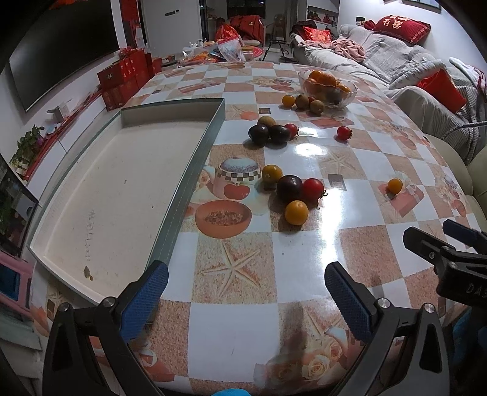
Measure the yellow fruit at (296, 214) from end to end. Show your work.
True size ≈ 2.2 cm
Opposite edges: (296, 200), (296, 225)
Size in the image = 225 - 200 = 25 px
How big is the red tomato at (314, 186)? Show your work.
True size ≈ 2.1 cm
Opposite edges: (314, 178), (314, 200)
Size in the image = 200 - 178 = 22 px
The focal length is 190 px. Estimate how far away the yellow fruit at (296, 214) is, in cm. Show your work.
Depth = focal length * true size / size in the image = 190 * 2.2 / 25 = 16.7 cm
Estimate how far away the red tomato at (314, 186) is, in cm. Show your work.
Depth = focal length * true size / size in the image = 190 * 2.1 / 22 = 18.1 cm
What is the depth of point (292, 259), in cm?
15.2
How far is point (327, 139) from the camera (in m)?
0.24
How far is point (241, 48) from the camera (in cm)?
76.0
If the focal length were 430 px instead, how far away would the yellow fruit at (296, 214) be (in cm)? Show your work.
Depth = focal length * true size / size in the image = 430 * 2.2 / 25 = 37.8 cm
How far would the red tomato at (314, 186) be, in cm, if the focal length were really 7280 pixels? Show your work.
Depth = focal length * true size / size in the image = 7280 * 2.1 / 22 = 694.9 cm
